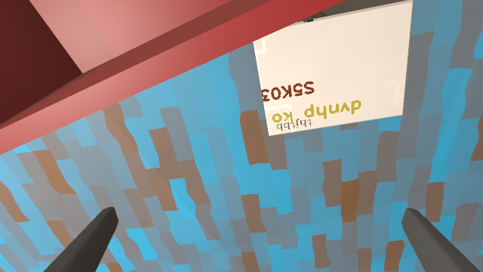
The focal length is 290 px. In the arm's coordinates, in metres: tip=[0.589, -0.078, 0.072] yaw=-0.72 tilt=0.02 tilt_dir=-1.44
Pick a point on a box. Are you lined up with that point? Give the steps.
Box: at (336, 66)
Going straight down, the gripper lands at: (252, 87)
Offset right in the image ≈ 0.036 m
Offset up in the image ≈ 0.026 m
Image right, in the arm's axes = (cos(yaw), sin(yaw)) = (cos(-0.72), sin(-0.72)) = (0.752, -0.659)
Image up, in the arm's axes = (-sin(yaw), cos(yaw)) = (0.659, 0.752)
Move = offset right × image right + offset up × image up = 0.036 × (0.752, -0.659) + 0.026 × (0.659, 0.752) = (0.044, -0.004) m
New position = tip + move = (0.589, -0.078) + (0.044, -0.004) = (0.633, -0.082) m
Length of the move = √(0.044² + (-0.004)²) = 0.044 m
Lined up (within 0.02 m)? 0.044 ≥ 0.02, so no
